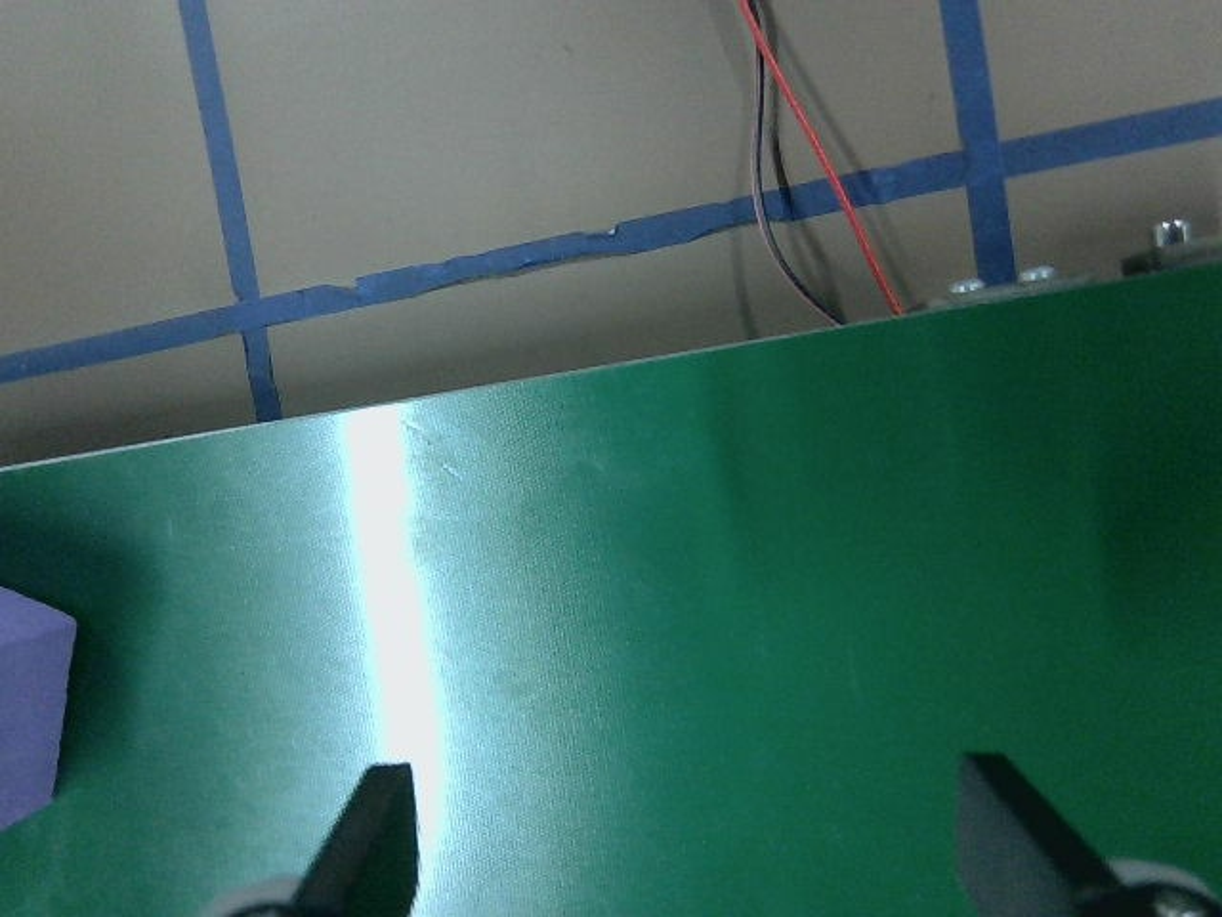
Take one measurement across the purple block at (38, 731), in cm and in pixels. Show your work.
Physical span ≈ 5.8 cm
Edge pixels: (38, 604), (38, 809)
Apparent span = 809 − 604 = 205 px
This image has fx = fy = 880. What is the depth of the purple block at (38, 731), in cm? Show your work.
Depth = focal length × physical span ÷ apparent span = 880 × 5.8 ÷ 205 = 24.9 cm
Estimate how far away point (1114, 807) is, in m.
0.19
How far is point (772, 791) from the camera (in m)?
0.21
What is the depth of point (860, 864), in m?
0.21
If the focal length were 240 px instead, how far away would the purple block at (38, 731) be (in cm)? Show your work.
Depth = focal length × physical span ÷ apparent span = 240 × 5.8 ÷ 205 = 6.8 cm
